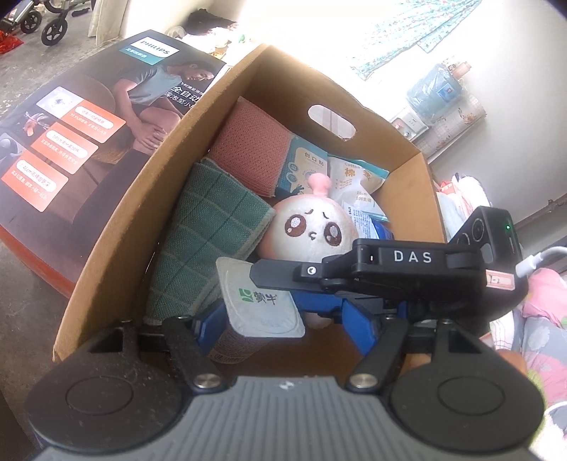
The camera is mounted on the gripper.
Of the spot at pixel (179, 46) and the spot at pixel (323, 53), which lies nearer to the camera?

the spot at pixel (179, 46)

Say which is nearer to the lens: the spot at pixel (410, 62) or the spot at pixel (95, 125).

the spot at pixel (95, 125)

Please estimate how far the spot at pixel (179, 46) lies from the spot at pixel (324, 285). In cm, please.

about 60.3 centimeters

